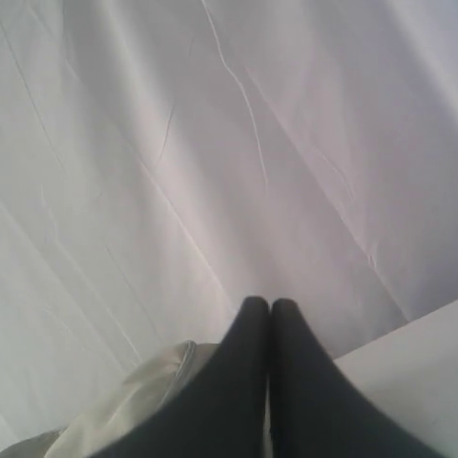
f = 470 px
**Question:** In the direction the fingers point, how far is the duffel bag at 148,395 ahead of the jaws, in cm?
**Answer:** 22.8 cm.

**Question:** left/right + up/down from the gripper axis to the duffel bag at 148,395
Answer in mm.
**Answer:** Left by 102 mm; down by 222 mm.

